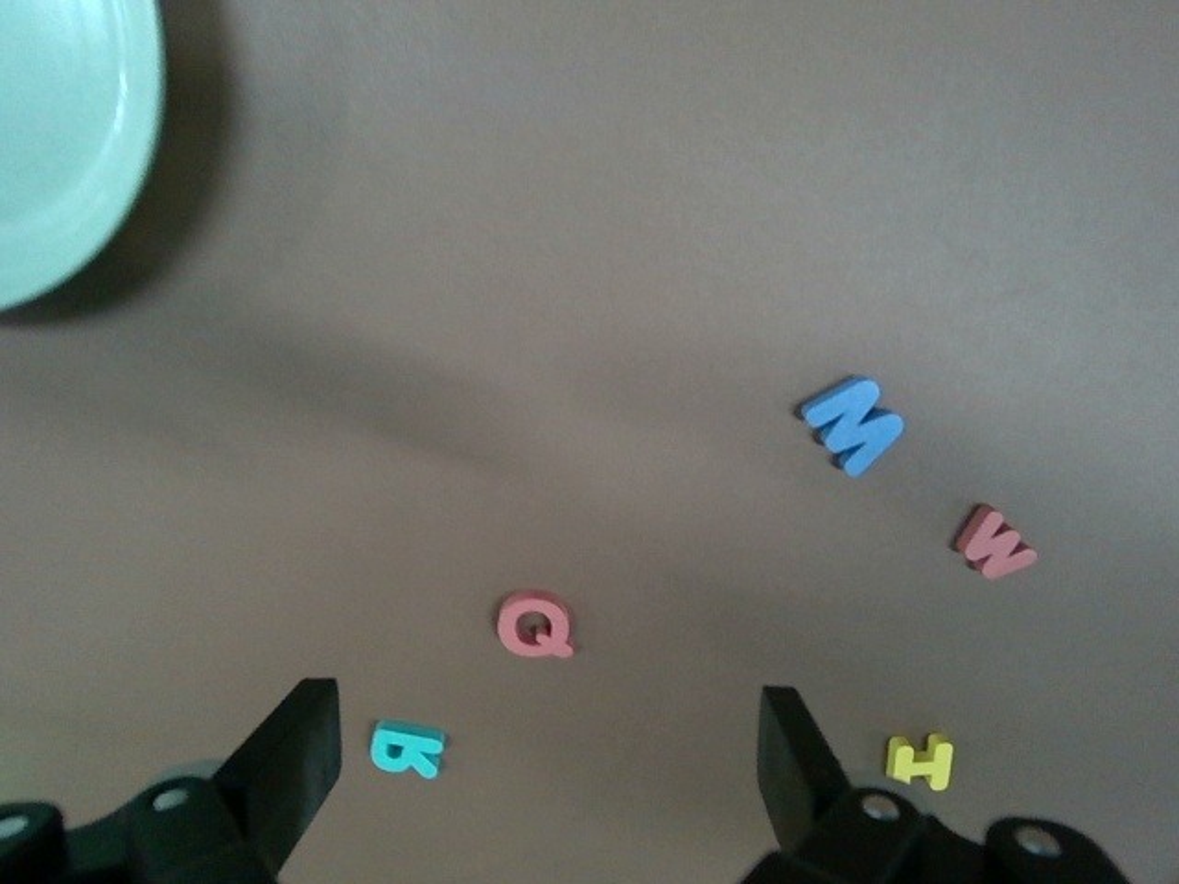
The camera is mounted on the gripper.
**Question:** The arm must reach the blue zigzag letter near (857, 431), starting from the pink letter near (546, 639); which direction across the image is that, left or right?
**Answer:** right

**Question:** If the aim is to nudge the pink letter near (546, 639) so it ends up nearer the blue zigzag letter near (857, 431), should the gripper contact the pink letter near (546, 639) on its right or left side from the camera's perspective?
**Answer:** left

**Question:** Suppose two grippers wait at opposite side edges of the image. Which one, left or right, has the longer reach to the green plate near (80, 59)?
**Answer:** right

